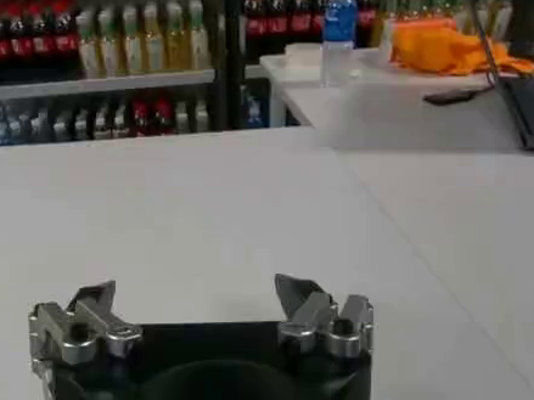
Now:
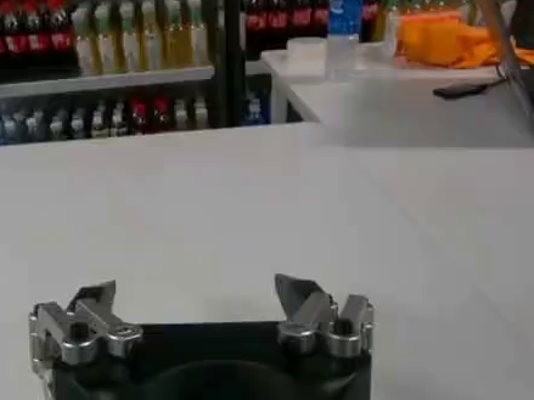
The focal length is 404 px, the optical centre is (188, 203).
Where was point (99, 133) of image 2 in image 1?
[101, 134]
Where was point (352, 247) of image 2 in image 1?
[332, 245]
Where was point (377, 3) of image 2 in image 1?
[376, 8]
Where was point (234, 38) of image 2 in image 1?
[234, 42]
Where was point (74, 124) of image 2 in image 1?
[78, 125]
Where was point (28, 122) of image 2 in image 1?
[33, 122]
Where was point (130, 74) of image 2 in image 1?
[132, 77]
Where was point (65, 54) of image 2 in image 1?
[69, 56]
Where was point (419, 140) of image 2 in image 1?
[405, 145]
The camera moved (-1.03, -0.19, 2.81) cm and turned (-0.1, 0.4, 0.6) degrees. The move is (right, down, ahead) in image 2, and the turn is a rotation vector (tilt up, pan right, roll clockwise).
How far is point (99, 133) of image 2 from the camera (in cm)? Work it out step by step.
Same point in image 1: (101, 134)
Lens distortion: small
With the camera's turn undone = (101, 134) rotated by (0.1, -0.4, -0.6) degrees = (97, 134)
Disparity in x = 97 − 99 = -2 px, too small to triangulate
Depth ≈ 138.7 cm
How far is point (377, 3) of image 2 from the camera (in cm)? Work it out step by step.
Same point in image 1: (376, 8)
Lens distortion: small
With the camera's turn undone = (376, 8) rotated by (0.1, -0.4, -0.6) degrees = (371, 6)
Disparity in x = 371 − 377 = -6 px, too small to triangulate
Depth ≈ 126.3 cm
